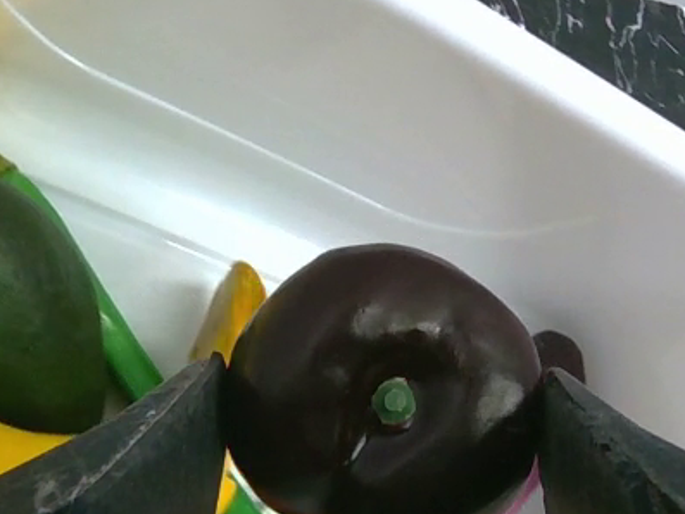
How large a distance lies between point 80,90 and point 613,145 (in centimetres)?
19.5

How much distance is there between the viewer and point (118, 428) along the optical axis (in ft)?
0.35

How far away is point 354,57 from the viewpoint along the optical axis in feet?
0.76

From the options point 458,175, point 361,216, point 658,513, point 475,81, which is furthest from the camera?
point 361,216

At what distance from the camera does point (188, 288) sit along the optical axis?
30.6 centimetres

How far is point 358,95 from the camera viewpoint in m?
0.25

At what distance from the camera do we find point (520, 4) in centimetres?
41.6

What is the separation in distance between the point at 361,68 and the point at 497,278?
13.6cm

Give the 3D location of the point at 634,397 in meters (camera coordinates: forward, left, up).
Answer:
(0.318, -0.129, -0.062)

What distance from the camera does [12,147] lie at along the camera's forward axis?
29.0 centimetres

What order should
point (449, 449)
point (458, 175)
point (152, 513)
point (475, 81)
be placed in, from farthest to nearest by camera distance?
1. point (458, 175)
2. point (475, 81)
3. point (449, 449)
4. point (152, 513)

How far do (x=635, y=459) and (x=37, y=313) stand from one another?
0.626ft

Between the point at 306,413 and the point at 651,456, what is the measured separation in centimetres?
5.8

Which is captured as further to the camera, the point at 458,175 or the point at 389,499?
the point at 458,175

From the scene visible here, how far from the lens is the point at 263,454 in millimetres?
132

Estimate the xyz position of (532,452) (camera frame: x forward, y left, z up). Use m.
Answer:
(0.132, -0.035, -0.036)

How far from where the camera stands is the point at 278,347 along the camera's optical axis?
5.20 inches

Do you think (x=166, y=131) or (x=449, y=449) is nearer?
(x=449, y=449)

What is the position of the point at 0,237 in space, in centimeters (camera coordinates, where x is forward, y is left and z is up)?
(22.9, 10.1, 0.6)

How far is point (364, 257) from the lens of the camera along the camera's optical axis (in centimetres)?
13.7

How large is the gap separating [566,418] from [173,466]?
62 mm

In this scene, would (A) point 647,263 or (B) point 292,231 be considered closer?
(A) point 647,263
